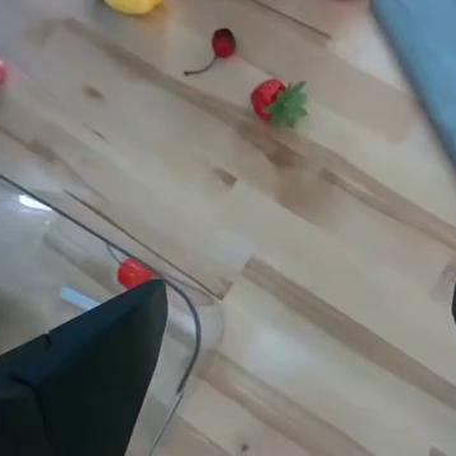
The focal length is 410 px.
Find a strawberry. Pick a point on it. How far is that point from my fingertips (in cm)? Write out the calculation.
Where the fingertips would meet: at (324, 297), depth ≈ 10.9 cm
Strawberry: at (278, 99), depth ≈ 31.5 cm
Ahead = object depth − fingertip depth = 31.5 − 10.9 = 20.6 cm
Right of the fingertips ≈ -1.5 cm
Down from the fingertips ≈ -11.6 cm
Distance = √(ahead² + right² + down²) = √(20.6² + (-1.5)² + (-11.6)²) = 23.7 cm
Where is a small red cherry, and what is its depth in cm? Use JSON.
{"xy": [224, 44], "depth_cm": 34.2}
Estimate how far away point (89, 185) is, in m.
0.346
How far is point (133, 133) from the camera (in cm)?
35.0
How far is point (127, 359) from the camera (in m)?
0.082
